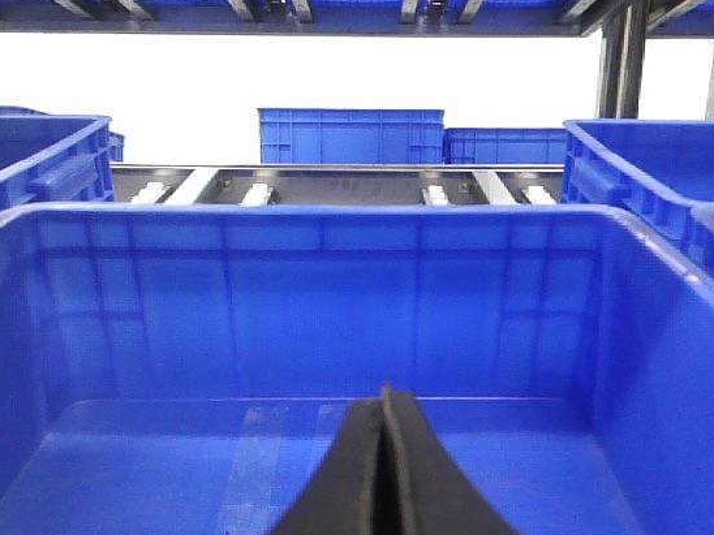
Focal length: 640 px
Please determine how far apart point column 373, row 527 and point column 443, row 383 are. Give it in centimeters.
41.1 cm
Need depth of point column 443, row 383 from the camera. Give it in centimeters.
48.2 cm
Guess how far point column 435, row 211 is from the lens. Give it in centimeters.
43.2 cm
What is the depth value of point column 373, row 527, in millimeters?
80 mm
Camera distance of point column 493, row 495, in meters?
0.395 m
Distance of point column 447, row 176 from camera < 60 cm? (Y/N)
N
